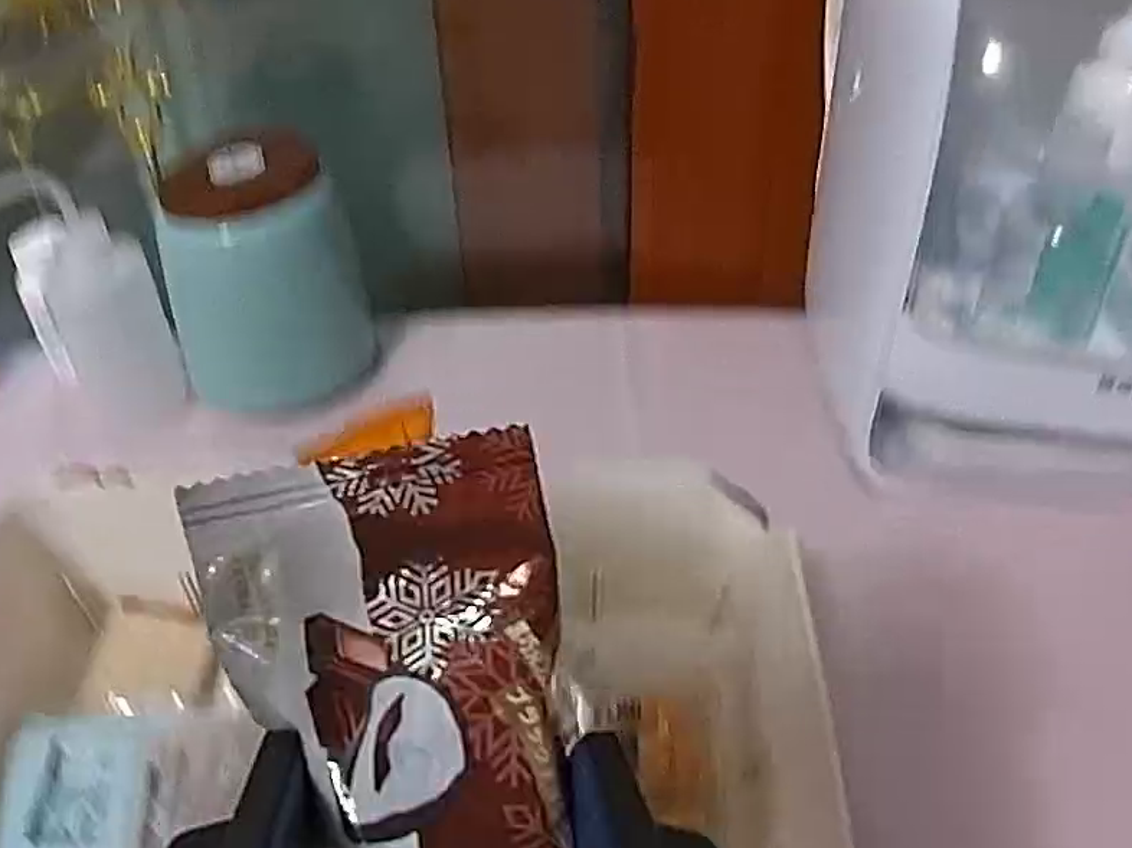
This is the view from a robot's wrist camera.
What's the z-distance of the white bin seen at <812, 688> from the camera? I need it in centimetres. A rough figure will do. Roughly 25 centimetres
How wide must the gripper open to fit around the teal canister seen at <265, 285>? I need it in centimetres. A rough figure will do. Roughly 10 centimetres
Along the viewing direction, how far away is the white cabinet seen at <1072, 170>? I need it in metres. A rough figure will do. Roughly 0.28 metres
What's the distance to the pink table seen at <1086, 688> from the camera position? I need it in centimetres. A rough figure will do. Roughly 32 centimetres
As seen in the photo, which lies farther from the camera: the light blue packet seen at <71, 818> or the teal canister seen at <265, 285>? The teal canister
